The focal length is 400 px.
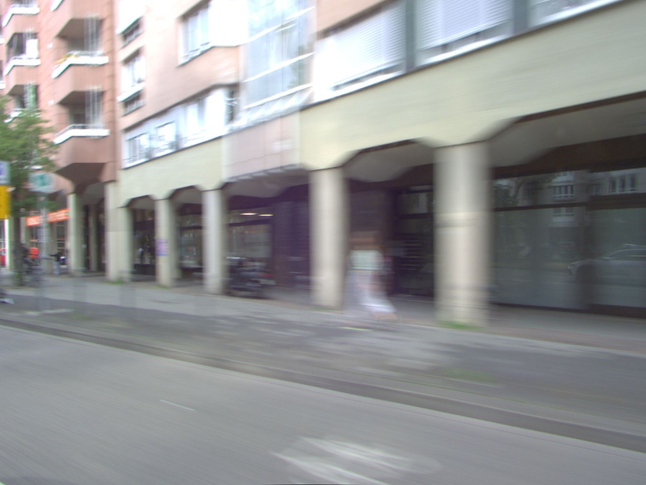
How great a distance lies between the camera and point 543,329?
695 centimetres

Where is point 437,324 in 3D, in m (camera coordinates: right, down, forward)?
(2.14, 1.48, 7.48)

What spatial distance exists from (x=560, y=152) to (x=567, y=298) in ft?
9.69

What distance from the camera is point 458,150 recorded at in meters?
7.21

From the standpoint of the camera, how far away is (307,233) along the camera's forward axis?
42.3 feet

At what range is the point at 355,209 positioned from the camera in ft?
38.1

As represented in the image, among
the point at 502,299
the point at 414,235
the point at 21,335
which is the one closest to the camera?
the point at 21,335

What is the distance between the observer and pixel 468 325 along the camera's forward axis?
7.03 meters

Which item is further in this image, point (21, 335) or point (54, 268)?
point (54, 268)

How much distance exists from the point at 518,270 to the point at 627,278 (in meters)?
1.93

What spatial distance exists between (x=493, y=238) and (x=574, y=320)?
2454 millimetres

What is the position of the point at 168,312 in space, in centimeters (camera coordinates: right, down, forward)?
(-348, 151, 878)

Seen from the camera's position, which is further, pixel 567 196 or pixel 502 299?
pixel 567 196

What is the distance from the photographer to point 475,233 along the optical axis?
23.1ft

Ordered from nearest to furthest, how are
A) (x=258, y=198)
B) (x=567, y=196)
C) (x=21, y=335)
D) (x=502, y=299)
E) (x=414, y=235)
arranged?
(x=21, y=335) < (x=502, y=299) < (x=414, y=235) < (x=567, y=196) < (x=258, y=198)

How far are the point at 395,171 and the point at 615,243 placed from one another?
4.89 metres

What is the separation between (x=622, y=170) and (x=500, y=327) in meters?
3.93

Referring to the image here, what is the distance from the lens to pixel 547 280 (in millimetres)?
8761

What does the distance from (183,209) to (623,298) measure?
15994 mm

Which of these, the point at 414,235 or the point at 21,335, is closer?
the point at 21,335

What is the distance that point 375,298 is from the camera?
688cm

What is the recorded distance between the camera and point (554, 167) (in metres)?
8.60

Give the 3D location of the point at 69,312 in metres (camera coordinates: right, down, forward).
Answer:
(-5.83, 1.55, 8.87)
